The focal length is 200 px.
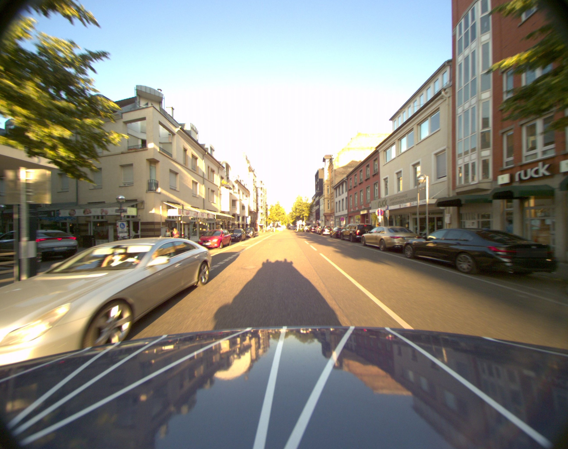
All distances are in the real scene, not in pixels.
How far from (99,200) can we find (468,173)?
26.1 m

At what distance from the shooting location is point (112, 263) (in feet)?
14.7

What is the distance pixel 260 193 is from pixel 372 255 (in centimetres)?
5752

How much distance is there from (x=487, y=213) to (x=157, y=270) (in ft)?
46.8

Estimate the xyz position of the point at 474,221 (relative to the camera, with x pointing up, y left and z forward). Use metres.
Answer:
(0.26, -10.32, 10.87)

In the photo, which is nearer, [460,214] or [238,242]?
[460,214]

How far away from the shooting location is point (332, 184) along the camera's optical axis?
4614cm

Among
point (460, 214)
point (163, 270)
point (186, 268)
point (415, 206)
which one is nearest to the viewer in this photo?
point (163, 270)

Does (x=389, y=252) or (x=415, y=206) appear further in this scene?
(x=415, y=206)

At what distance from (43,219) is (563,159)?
31892 millimetres

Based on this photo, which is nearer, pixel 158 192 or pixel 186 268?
pixel 186 268

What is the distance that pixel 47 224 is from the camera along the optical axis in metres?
18.0

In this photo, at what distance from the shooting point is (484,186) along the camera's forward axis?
390 inches

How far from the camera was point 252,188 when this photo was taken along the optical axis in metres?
52.0

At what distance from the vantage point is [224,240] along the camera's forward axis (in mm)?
15624

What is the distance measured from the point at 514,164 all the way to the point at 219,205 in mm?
27600

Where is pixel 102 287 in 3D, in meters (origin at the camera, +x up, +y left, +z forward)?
(-0.88, 2.64, 2.87)

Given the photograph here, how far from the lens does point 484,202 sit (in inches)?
385

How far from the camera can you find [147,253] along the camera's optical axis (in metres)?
3.86

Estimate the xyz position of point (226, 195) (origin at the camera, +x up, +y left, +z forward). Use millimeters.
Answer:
(4704, 8837, 30118)

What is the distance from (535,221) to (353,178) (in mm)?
24025

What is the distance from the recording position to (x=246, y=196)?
155ft

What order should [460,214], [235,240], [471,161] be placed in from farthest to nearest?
[235,240] > [460,214] > [471,161]
